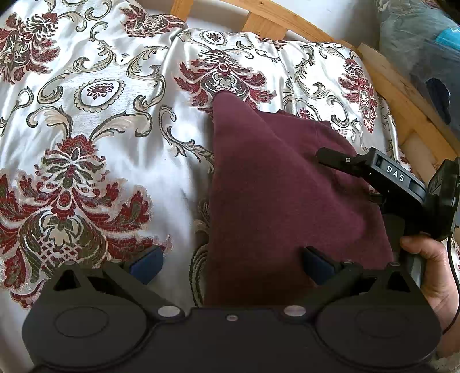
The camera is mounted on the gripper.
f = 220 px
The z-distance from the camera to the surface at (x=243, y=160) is 0.18 m.
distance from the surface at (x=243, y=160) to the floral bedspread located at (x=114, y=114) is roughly 0.15 m
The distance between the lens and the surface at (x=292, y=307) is 0.06 m.
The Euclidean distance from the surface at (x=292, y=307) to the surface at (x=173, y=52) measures 0.36 m.
